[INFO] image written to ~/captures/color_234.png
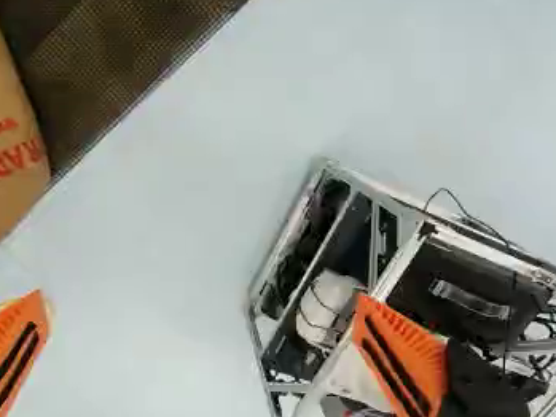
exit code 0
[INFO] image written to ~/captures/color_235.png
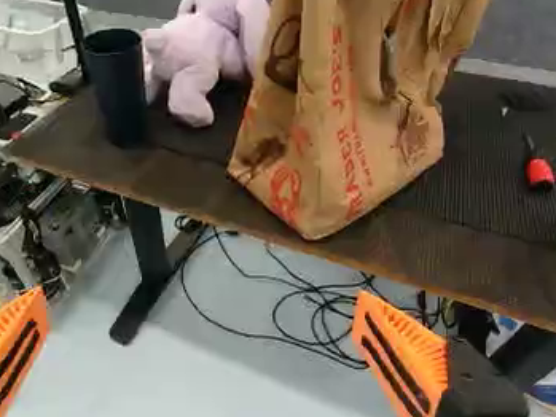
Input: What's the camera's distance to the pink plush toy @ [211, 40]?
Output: Somewhere near 26.3 inches.
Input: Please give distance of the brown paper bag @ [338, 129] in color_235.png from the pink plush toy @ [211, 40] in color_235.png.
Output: Approximately 14.3 inches.
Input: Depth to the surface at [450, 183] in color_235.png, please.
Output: Maybe 23.8 inches.
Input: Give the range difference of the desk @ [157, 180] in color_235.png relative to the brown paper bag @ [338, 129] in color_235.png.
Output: Roughly 5.0 inches.
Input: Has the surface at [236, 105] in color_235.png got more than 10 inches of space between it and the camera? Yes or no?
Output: yes
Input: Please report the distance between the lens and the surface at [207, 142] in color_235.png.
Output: 25.4 inches from the camera.
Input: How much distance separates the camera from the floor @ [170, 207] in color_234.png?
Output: Approximately 44.0 inches.
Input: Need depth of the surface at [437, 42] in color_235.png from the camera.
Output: I'd estimate 19.9 inches.
